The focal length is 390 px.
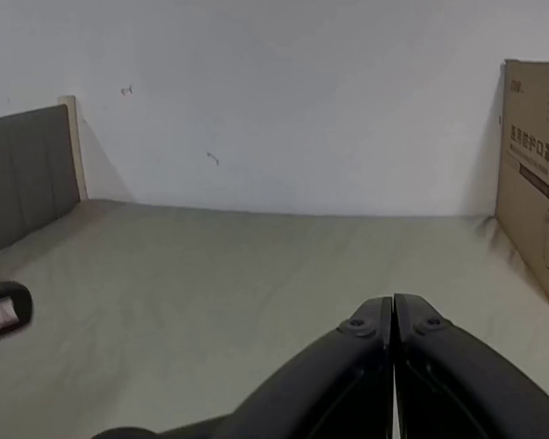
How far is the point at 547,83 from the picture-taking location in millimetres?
643

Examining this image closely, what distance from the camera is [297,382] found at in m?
0.075

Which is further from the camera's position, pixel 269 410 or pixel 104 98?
pixel 104 98

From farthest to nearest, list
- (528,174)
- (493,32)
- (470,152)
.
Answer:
1. (470,152)
2. (493,32)
3. (528,174)

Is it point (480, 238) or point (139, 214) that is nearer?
point (480, 238)

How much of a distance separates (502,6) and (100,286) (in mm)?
1320

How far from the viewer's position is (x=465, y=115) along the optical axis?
1.020 m

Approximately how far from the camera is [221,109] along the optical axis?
3.997 ft

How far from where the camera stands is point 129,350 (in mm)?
682

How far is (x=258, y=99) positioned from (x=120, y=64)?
1.785ft

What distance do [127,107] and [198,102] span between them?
0.297 m

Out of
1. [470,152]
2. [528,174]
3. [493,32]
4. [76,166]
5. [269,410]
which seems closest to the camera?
[269,410]

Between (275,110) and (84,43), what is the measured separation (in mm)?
803

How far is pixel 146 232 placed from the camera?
117.7 centimetres

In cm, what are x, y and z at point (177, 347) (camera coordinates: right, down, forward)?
(-18.5, 23.4, 69.5)

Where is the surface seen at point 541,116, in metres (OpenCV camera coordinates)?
(0.593, -0.216, 0.694)

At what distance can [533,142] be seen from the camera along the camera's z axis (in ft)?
2.478

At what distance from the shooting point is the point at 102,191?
4.823 ft

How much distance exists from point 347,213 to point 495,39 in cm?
72.3

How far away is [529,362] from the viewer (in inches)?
20.72

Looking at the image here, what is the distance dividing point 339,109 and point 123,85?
2.546 feet

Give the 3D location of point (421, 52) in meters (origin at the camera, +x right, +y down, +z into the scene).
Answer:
(0.413, -0.483, 0.985)
